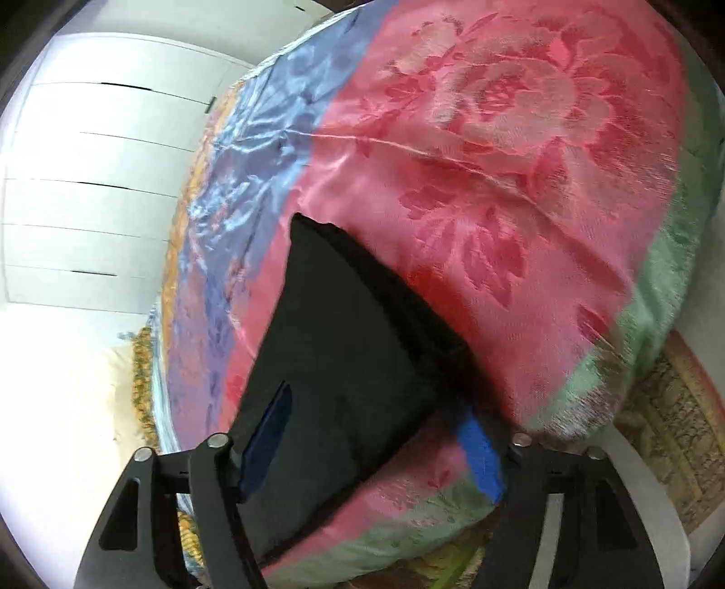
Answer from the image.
The distance from the camera to the point at <330, 92> is 8 inches.
From the point at <383, 191> to the point at <364, 417> it is 4 inches.
Measured from the camera, the closer of the point at <468, 290> and the point at <291, 91> is the point at <468, 290>.
